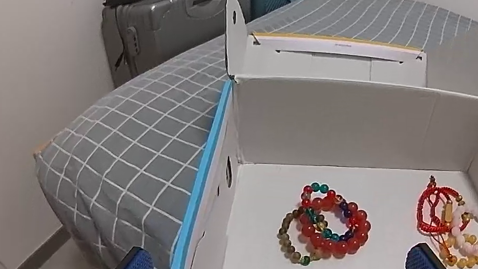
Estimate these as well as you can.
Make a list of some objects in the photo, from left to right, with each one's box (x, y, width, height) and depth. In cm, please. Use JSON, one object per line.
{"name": "brown bead bracelet", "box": [277, 208, 45, 58], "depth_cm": 29.5}
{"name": "red bead bracelet", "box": [297, 182, 74, 76], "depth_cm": 33.1}

